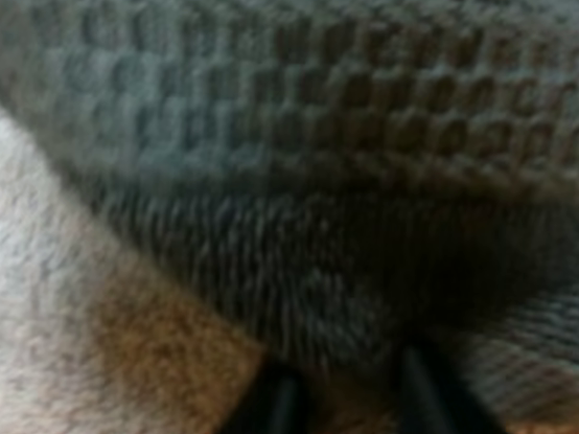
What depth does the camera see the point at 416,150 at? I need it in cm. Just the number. 13.0
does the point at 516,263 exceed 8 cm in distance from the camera yes
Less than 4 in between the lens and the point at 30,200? no
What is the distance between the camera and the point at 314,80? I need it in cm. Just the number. 12.3
